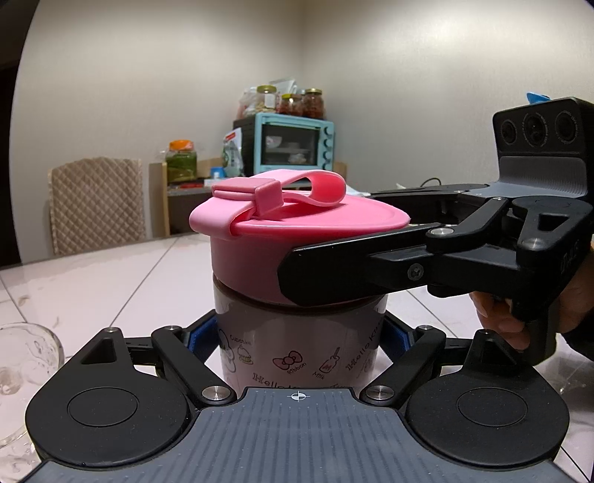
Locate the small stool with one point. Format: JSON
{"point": null}
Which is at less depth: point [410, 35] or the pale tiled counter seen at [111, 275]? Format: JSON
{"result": "pale tiled counter seen at [111, 275]"}
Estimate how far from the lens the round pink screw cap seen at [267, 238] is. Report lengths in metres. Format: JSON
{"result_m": 0.083}
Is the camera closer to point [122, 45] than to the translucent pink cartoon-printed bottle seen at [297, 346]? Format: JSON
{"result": false}
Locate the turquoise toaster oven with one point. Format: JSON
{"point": [293, 143]}
